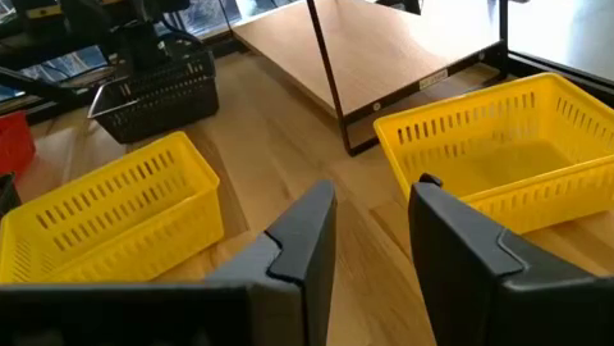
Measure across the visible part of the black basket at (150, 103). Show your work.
Physical size ≈ 14.2 cm
Opposite edges: (98, 120), (214, 80)
Size in pixels = √((214 - 98)² + (120 - 80)²) = 123 px
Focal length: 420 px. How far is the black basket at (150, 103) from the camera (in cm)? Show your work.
Depth = focal length × physical size / size in pixels = 420 × 14.2 / 123 = 48.5 cm
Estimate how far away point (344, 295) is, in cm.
26.8
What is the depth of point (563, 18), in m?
2.67
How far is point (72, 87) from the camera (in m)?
0.66
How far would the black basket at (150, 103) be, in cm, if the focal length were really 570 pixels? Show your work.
Depth = focal length × physical size / size in pixels = 570 × 14.2 / 123 = 65.8 cm
